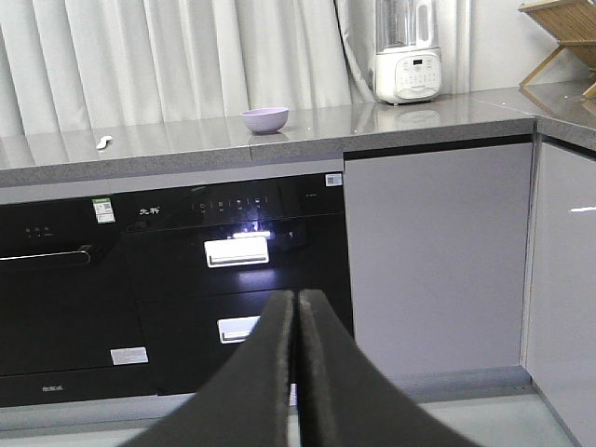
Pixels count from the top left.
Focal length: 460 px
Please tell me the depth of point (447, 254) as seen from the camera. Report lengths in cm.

Depth: 122.6 cm.

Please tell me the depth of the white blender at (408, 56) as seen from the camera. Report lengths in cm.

Depth: 146.3 cm.

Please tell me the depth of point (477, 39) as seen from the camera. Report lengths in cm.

Depth: 163.7 cm.

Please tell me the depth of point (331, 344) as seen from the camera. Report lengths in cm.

Depth: 9.0 cm.

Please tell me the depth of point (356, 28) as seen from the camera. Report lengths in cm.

Depth: 167.0 cm.

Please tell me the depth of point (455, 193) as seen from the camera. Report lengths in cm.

Depth: 116.8 cm.

